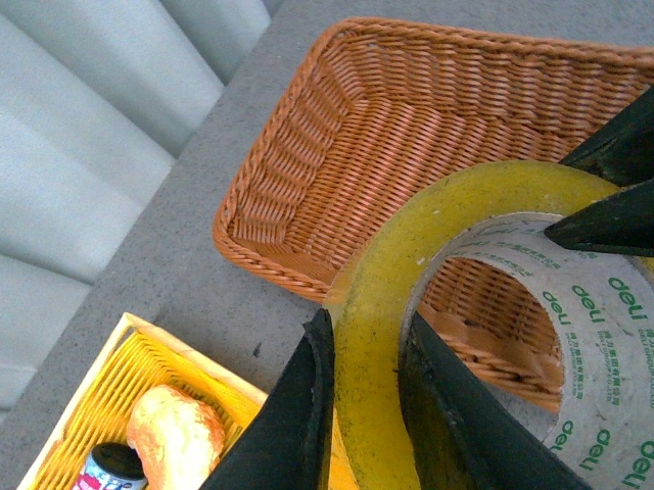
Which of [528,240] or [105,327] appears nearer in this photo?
[528,240]

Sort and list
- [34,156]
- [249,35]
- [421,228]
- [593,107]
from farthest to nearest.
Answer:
1. [249,35]
2. [34,156]
3. [593,107]
4. [421,228]

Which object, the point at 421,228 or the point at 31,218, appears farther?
the point at 31,218

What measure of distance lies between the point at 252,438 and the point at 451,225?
64 mm

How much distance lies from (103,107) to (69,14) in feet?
0.253

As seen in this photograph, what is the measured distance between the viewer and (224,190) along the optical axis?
423 millimetres

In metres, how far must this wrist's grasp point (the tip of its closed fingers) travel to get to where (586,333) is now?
0.079

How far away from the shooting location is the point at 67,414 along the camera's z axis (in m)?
0.303

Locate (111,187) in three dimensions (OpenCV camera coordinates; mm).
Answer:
(-218, -65, 411)

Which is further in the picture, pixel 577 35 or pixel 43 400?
pixel 43 400

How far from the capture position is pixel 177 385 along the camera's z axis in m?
0.332

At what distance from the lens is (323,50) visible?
35.0cm

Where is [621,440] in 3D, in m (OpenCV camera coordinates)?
(0.082, 0.053, 0.113)

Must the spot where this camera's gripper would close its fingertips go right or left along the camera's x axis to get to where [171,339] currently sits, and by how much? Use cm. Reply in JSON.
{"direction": "left", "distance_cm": 12.4}

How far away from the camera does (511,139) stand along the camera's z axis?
1.074 ft

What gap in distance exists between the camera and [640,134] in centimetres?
9.7

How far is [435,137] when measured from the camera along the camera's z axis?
350mm

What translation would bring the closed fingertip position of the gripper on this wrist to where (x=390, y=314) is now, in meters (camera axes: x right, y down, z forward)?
(0.004, -0.005, -0.012)

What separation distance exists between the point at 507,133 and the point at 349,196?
0.453ft

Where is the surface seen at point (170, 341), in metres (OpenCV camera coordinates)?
(-0.114, 0.066, 0.297)

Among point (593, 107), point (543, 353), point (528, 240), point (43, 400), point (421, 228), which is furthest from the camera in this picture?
point (43, 400)

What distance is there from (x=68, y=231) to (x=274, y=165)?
218 millimetres

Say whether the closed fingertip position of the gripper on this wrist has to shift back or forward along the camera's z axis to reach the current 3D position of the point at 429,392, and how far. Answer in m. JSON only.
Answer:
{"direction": "back", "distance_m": 0.024}

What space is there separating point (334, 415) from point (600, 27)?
0.423 m

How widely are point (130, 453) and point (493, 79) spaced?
40.0 cm

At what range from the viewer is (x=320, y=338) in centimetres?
8.5

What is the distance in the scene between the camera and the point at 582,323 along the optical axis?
0.428 feet
